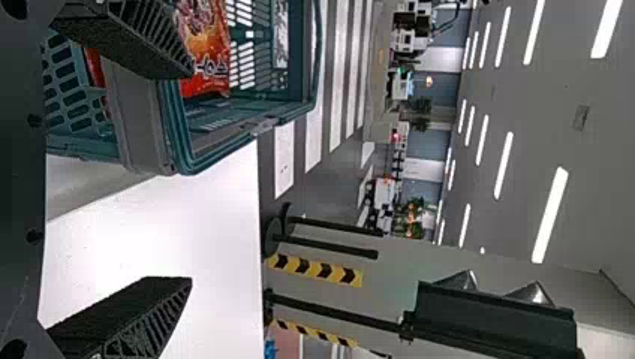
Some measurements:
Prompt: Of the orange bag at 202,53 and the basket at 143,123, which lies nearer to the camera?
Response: basket

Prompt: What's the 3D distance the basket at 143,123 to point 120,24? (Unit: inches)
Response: 2.7

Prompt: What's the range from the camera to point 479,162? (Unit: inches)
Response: 315.2

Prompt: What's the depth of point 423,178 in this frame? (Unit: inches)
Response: 591.2

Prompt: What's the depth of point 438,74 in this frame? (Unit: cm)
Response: 1366.0

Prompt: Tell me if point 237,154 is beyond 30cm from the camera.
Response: Yep

